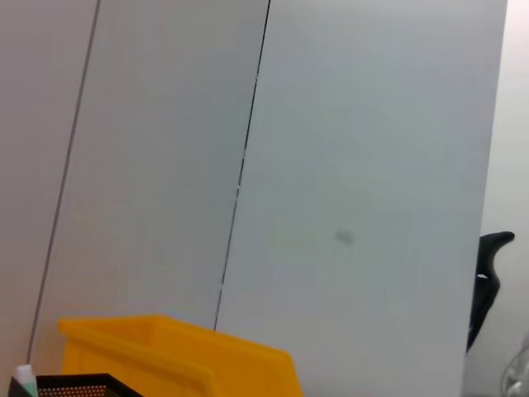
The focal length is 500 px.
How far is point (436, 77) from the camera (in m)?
0.829
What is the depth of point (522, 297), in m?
2.203
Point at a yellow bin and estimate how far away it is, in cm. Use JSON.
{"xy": [162, 356], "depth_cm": 42.4}
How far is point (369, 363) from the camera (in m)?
0.806
